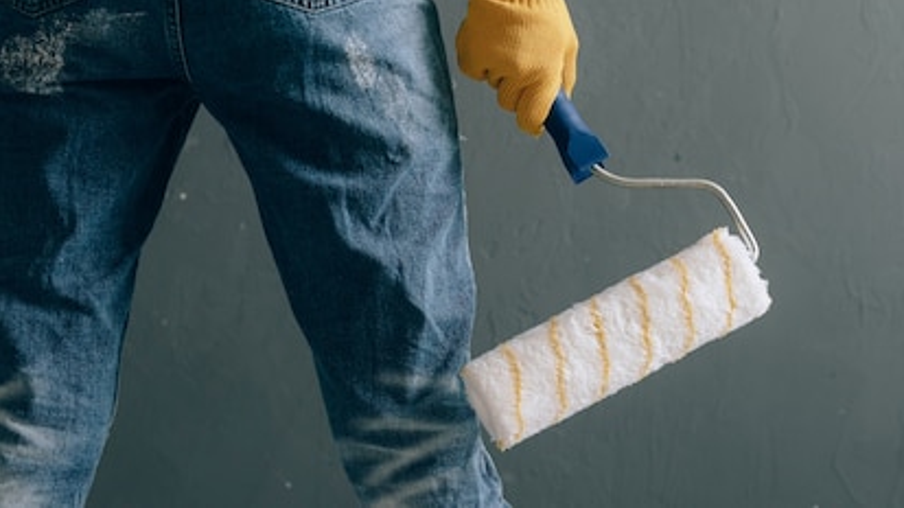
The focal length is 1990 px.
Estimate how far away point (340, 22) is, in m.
1.62
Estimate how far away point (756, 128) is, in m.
2.33
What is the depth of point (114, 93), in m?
1.66
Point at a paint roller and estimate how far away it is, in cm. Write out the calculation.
Position in the image: (616, 312)
Endpoints: (489, 434), (734, 202)
Apparent span = sqrt((734 - 489)^2 + (434 - 202)^2) = 337 px
Actual span: about 29.4 cm
Distance = focal length * actual span / apparent span = 1990 * 29.4 / 337 = 173.6 cm
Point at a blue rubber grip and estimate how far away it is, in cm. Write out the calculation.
Position in the image: (574, 139)
Endpoints: (557, 95), (592, 176)
Apparent span = sqrt((592 - 557)^2 + (176 - 95)^2) = 88 px
Actual span: about 7.8 cm
Distance = focal length * actual span / apparent span = 1990 * 7.8 / 88 = 176.4 cm
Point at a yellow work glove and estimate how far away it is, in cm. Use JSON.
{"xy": [517, 25], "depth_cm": 174.2}
